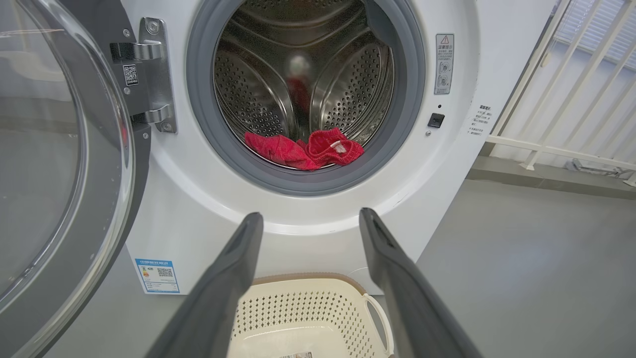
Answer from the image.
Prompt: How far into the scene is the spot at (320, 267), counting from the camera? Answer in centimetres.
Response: The camera sees the spot at (320, 267) at a depth of 48.7 cm.

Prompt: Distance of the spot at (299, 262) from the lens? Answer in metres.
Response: The distance between the lens and the spot at (299, 262) is 0.471 m.

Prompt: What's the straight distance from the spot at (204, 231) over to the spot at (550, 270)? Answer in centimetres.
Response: Between the spot at (204, 231) and the spot at (550, 270), the distance is 104.8 cm.

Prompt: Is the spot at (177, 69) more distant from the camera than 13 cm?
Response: Yes

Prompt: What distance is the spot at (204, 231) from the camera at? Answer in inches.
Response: Seen from the camera, the spot at (204, 231) lies at a depth of 15.9 in.

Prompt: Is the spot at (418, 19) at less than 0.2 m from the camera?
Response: No

